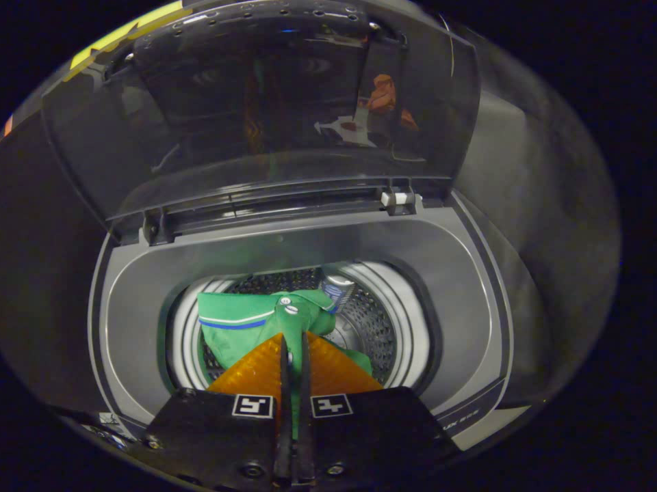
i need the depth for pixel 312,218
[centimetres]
18.2 centimetres
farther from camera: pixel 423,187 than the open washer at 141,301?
yes
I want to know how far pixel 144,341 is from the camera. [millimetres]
135 millimetres
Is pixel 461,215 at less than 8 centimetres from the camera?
no
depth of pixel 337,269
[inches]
8.8 inches
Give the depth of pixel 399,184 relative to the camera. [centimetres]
20.0 centimetres
